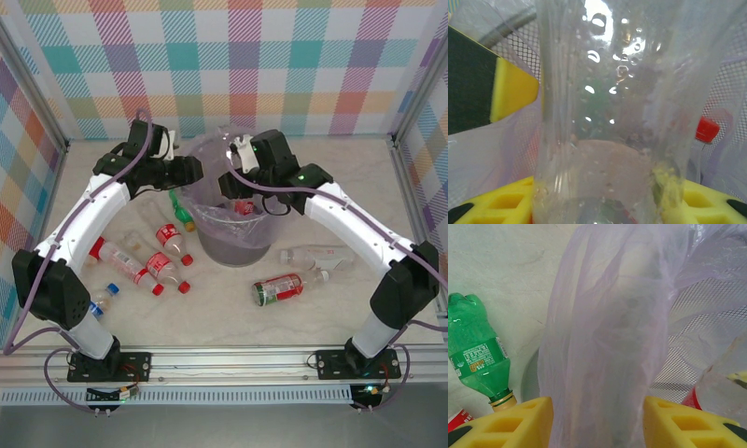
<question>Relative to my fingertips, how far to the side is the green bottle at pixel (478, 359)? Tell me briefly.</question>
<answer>Just about 14.0 centimetres left.</answer>
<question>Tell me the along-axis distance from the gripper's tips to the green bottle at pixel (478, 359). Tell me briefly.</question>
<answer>11.7 centimetres or so.</answer>
